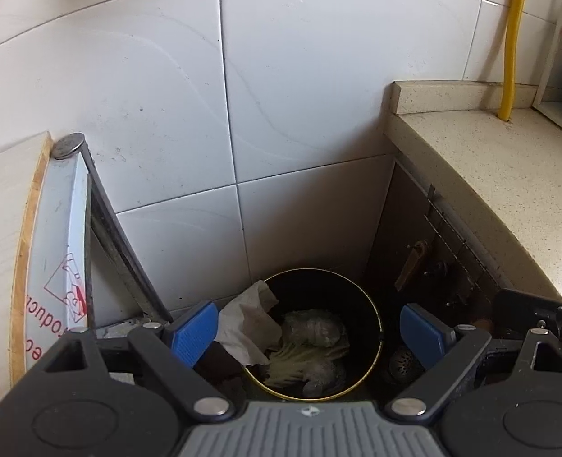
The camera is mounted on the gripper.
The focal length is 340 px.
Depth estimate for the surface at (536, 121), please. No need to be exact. About 41 cm.
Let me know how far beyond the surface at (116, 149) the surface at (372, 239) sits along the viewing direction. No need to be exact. About 26 cm.
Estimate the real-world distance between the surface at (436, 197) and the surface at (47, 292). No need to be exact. About 40 cm.
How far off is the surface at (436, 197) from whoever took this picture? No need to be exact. About 38 cm.
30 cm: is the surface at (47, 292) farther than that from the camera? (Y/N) N.
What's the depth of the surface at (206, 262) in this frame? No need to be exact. About 50 cm.
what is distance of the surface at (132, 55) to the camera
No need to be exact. About 27 cm.
